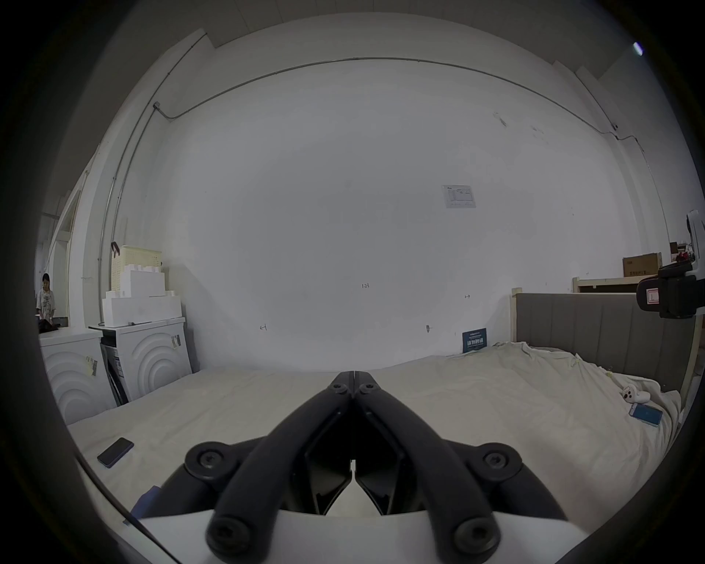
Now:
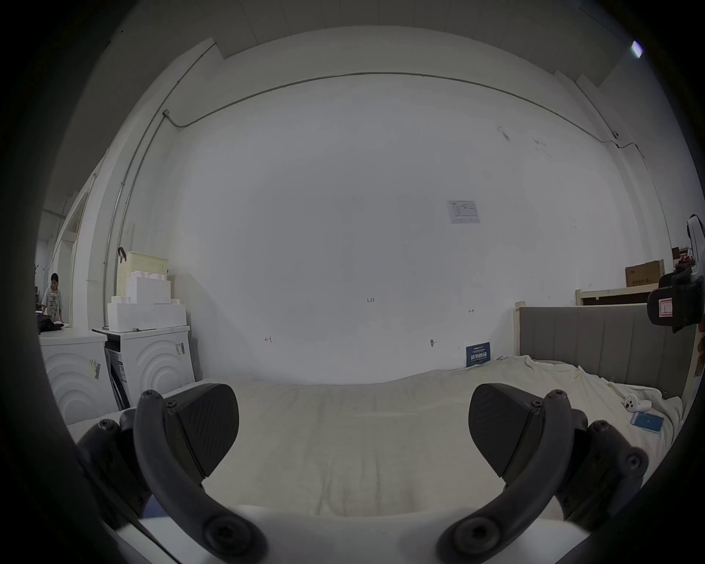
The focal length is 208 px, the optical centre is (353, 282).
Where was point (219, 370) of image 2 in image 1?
[215, 361]
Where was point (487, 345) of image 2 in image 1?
[483, 331]
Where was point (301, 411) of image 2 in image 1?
[297, 399]
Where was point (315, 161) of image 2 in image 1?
[308, 147]
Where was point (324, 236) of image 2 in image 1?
[317, 222]
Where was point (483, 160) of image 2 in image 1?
[478, 146]
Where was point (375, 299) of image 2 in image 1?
[369, 285]
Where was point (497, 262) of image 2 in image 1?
[493, 248]
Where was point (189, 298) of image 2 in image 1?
[184, 289]
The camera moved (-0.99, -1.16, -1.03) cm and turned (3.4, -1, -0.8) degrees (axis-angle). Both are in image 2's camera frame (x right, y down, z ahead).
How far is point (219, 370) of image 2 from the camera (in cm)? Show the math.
In image 1: (215, 361)
Lens distortion: too large to triangulate
Depth ≈ 118.6 cm
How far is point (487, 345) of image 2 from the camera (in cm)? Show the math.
In image 1: (483, 331)
Lens distortion: too large to triangulate
Depth ≈ 110.2 cm
